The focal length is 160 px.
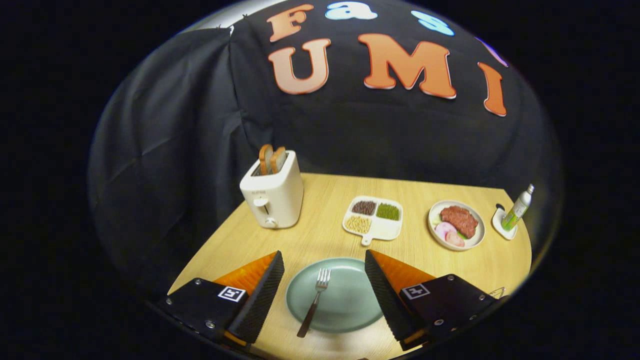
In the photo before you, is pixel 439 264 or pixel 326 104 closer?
pixel 439 264

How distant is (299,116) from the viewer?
68.4 centimetres

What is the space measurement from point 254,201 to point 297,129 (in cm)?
50.5

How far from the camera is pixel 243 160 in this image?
0.860m

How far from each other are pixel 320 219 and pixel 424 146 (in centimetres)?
50.9

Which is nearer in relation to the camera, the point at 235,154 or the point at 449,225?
the point at 449,225

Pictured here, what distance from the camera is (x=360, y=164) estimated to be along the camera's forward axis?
0.721 meters

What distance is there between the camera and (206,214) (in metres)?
0.748

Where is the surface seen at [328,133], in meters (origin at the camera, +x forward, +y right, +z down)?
(0.688, 0.017, -0.266)

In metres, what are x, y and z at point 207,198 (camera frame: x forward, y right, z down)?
(0.740, -0.649, 0.078)

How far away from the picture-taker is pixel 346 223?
44.2cm

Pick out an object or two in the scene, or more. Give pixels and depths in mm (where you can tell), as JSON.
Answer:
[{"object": "small white dish", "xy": [509, 234]}, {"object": "dark-handled metal fork", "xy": [314, 302], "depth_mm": 239}, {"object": "round sage-green plate", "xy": [349, 300], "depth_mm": 244}, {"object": "light wooden counter", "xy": [320, 235], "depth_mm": 428}]

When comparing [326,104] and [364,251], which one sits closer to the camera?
[364,251]

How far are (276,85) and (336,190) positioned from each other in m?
0.624

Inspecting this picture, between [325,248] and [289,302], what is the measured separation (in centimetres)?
18.5

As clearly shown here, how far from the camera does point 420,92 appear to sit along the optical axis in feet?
1.384

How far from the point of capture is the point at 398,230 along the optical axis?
1.266 feet

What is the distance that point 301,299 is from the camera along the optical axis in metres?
0.250
